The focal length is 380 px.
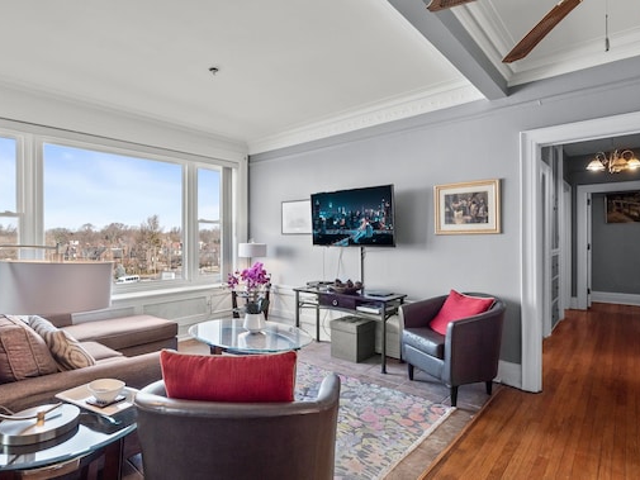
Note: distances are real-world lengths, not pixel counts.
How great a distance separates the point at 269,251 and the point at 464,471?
3848 mm

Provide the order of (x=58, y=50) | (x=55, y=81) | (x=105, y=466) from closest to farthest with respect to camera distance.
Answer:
(x=105, y=466) < (x=58, y=50) < (x=55, y=81)

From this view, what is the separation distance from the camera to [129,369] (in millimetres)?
2009

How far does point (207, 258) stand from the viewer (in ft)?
17.7

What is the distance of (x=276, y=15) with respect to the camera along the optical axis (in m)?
2.47

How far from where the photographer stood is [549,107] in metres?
3.20

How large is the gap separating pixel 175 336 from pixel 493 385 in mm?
3092

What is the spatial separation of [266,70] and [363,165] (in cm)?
163

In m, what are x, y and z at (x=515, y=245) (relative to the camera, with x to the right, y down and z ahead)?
(1.69, 0.04, 3.38)

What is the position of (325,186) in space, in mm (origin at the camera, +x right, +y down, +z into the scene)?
(59, -670, 4836)

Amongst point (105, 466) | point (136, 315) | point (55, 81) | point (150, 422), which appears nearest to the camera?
point (150, 422)

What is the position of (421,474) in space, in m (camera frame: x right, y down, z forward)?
(0.56, 1.30, 2.14)

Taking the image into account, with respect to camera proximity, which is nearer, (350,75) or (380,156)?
(350,75)

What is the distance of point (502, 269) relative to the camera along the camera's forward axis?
11.3 ft

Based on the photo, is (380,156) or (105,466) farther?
(380,156)

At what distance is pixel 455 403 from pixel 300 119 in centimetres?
346

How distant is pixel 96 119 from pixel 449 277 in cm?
407

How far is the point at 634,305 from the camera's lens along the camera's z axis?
687cm

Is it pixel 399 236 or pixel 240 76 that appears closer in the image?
pixel 240 76

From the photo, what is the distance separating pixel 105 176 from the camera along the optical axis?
439 centimetres

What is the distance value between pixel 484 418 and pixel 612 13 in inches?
112

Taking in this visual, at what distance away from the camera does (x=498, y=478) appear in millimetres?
2111

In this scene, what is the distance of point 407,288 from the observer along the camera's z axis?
161 inches
